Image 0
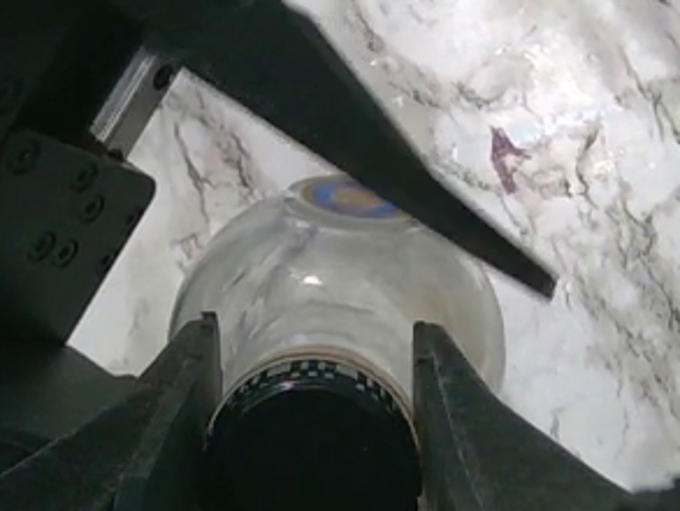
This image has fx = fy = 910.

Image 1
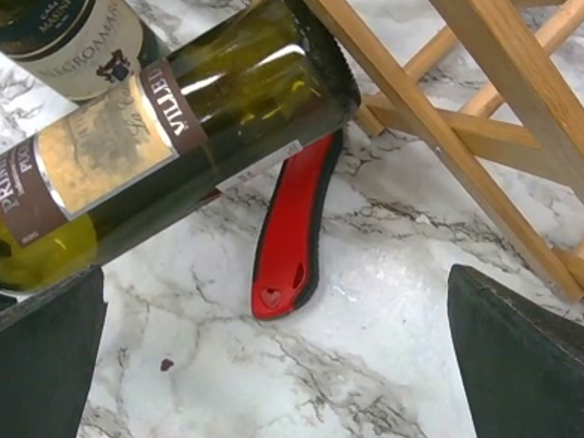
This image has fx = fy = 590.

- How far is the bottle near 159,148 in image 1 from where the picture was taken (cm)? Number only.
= 26.2
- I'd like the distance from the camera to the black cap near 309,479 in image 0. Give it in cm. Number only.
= 11.5
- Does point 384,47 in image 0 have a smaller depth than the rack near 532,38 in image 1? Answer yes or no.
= no
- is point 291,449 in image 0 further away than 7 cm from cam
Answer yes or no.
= yes
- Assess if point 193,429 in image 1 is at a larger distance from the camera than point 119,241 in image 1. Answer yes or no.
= yes
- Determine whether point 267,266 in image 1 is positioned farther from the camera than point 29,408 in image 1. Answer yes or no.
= yes
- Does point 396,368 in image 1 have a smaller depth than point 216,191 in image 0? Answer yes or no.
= yes
